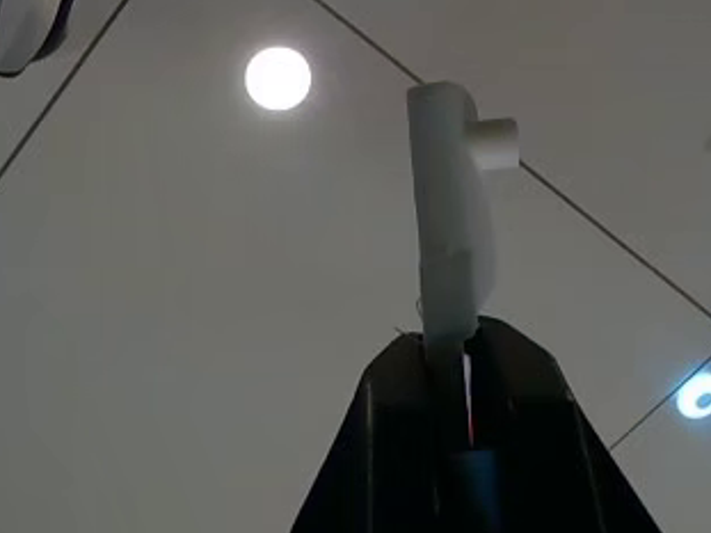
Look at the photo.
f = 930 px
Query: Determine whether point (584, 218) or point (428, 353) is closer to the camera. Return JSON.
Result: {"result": "point (428, 353)"}
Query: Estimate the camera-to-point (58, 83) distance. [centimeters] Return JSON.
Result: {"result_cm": 60.3}
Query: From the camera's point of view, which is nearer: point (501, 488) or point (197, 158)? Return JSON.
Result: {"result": "point (501, 488)"}
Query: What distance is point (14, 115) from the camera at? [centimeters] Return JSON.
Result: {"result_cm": 60.9}
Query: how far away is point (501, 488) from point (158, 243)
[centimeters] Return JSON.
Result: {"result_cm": 60.5}
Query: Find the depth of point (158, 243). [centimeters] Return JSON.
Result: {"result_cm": 66.4}
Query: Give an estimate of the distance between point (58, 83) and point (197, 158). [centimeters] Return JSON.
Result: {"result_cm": 10.3}
